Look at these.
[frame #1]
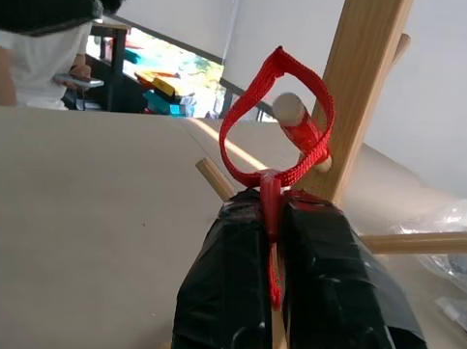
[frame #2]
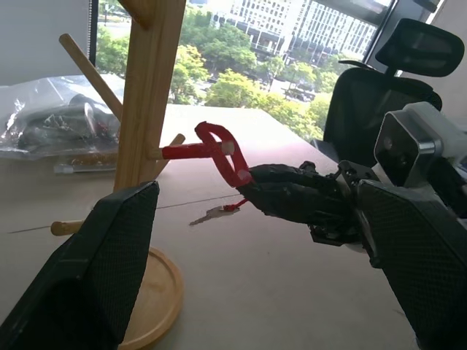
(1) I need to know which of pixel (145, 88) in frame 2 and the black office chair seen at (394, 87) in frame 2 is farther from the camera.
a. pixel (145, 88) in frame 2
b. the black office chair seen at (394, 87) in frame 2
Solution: b
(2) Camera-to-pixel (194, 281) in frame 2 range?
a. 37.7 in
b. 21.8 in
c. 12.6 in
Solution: c
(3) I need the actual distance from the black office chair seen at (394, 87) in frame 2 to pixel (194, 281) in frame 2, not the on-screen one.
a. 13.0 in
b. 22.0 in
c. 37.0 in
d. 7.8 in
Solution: c
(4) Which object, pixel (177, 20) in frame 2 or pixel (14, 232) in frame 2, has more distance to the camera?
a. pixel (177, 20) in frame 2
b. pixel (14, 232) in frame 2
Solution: b
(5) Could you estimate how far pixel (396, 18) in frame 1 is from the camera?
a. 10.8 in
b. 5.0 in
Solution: b
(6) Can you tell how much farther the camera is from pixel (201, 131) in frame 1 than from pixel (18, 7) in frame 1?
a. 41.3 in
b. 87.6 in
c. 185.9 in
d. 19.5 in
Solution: d
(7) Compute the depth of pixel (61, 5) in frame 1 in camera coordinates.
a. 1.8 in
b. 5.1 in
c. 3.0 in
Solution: b
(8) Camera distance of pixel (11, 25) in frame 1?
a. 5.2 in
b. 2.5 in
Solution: a
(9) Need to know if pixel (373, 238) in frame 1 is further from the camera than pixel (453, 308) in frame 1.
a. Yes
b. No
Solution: b
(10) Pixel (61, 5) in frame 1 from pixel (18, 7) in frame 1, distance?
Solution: 0.6 in
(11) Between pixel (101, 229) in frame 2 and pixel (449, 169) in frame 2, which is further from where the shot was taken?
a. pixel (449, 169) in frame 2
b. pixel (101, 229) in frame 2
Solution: a
